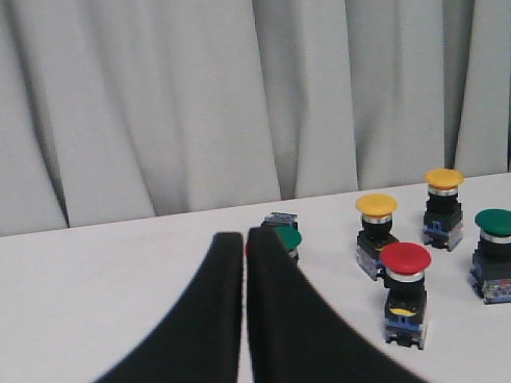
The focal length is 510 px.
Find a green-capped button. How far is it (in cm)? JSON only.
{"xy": [494, 222], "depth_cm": 43.7}
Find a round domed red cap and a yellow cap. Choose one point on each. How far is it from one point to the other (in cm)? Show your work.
Round domed red cap: pixel (407, 258), depth ≈ 40.0 cm
Yellow cap: pixel (375, 204), depth ≈ 48.7 cm
Difference across the image ≈ 3.1 cm
Depth difference = 48.7 − 40.0 = 8.7 cm
Distance = √(difference across the image² + depth difference²) = √(3.1² + 8.7²) = 9.2 cm
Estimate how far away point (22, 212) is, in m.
0.669
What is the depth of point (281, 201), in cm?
69.0
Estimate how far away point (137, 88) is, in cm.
64.0
